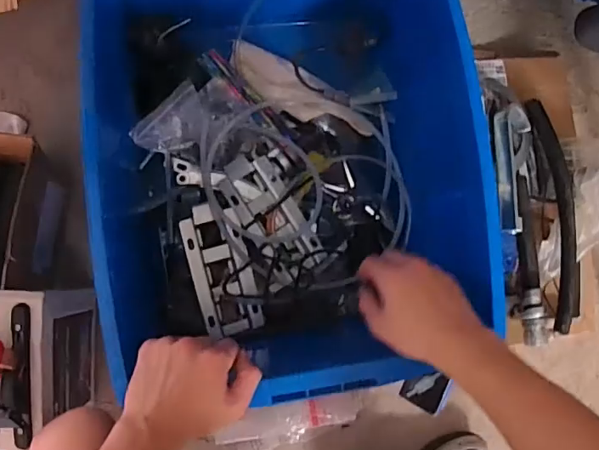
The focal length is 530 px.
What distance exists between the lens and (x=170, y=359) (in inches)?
17.54

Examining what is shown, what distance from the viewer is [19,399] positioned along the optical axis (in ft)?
1.645

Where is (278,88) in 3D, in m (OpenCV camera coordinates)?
(-0.033, -0.214, 0.800)

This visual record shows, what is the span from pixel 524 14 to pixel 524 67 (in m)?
0.161

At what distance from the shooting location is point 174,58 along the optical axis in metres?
0.785

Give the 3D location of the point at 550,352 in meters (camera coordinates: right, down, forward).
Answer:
(0.477, 0.228, 0.892)

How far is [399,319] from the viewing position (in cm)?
48.2

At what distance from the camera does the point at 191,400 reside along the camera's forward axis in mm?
437

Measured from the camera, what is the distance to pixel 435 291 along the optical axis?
1.594 feet

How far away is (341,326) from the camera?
2.556 feet

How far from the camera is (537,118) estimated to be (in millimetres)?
835

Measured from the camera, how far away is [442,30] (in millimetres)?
586

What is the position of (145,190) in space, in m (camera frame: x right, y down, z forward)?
(-0.225, -0.054, 0.753)
